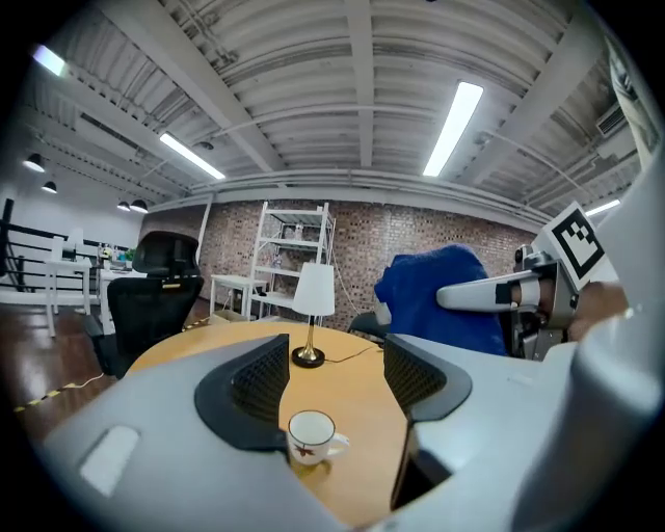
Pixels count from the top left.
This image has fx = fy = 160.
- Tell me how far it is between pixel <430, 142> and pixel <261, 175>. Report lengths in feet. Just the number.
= 8.5
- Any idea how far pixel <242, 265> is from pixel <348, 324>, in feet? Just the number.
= 7.3
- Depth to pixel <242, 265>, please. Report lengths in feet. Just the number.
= 9.1
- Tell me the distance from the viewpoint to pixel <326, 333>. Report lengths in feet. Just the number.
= 2.8
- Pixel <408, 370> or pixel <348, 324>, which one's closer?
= pixel <408, 370>
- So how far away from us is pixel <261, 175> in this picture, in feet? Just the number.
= 7.6
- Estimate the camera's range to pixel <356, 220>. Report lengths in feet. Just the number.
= 8.2
